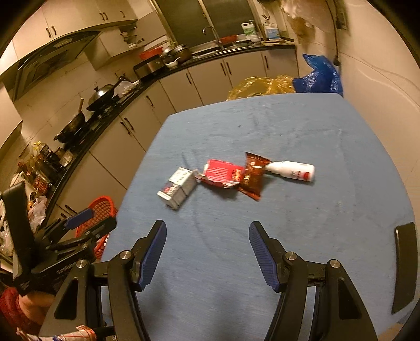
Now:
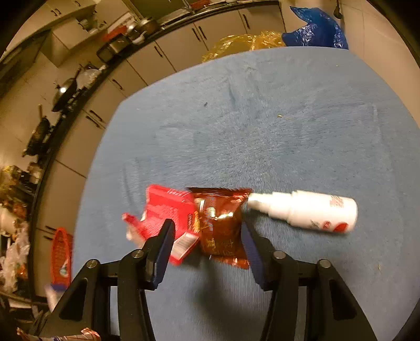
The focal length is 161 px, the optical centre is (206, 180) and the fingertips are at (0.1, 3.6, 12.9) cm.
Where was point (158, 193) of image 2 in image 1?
[216, 162]
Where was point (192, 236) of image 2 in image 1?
[235, 180]
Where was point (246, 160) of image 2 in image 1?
[261, 153]
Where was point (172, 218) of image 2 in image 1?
[224, 173]
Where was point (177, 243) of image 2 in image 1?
[226, 182]
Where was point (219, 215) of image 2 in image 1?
[255, 166]
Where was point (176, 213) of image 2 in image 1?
[226, 171]
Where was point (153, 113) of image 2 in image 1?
[202, 127]
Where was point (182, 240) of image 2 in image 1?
[229, 181]
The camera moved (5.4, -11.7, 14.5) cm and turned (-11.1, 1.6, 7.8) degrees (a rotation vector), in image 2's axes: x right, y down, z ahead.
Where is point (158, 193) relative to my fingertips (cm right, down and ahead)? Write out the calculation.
In image 1: (216, 162)
Lens distortion: small
Corrected for the turn = (216, 162) rotated by (11.1, -1.6, -7.8) degrees = (207, 128)
Shift in y = 128 - 193 = -65 px
Pixels from centre = 128 - 180 = -52 px
Depth = (focal length * move down - pixels from centre * move ahead) / shift = (161 * (-11.7) - (-52) * 14.5) / (-65) = (-1883.7 - (-754)) / (-65) = -1129.7 / (-65) = 17.4 cm
Right of the camera: about -5.4 cm
Down from the camera: about 1.4 cm
From the fingertips = (right, down, depth) - fingertips = (-5.4, 1.4, 17.4) - (0.1, 3.6, 12.9) = (-5.5, -2.2, 4.5) cm
Between the fingers? no
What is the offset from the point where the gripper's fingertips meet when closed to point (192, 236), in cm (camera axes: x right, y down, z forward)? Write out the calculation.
In image 1: (235, 180)
Lens distortion: small
Corrected for the turn = (235, 180) rotated by (11.1, -1.6, -7.8) degrees = (229, 145)
Shift in y = 145 - 236 = -91 px
Pixels from centre = 145 - 180 = -35 px
Depth = (focal length * move down - pixels from centre * move ahead) / shift = (161 * (-11.7) - (-35) * 14.5) / (-91) = (-1883.7 - (-507.5)) / (-91) = -1376.2 / (-91) = 15.1 cm
Right of the camera: about -1.4 cm
Down from the camera: about 5.4 cm
From the fingertips = (right, down, depth) - fingertips = (-1.4, 5.4, 15.1) - (0.1, 3.6, 12.9) = (-1.5, 1.8, 2.2) cm
Between the fingers? no
